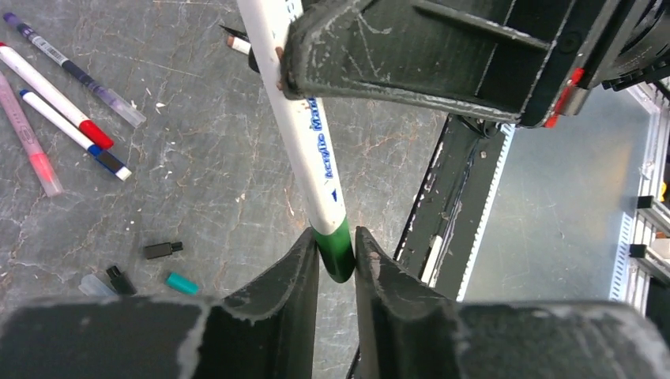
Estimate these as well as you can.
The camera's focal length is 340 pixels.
(1) Work out how much farther the spot at pixel <549, 256> lies from the camera than the spot at pixel <234, 27> does.
Solution: approx. 185mm
(2) Which one is closer to the lens, the spot at pixel <237, 270> or the spot at pixel <618, 43>, in this image?
Solution: the spot at pixel <618, 43>
(3) How far into the scene is the spot at pixel <149, 226>, counting from the camera?
Solution: approx. 341mm
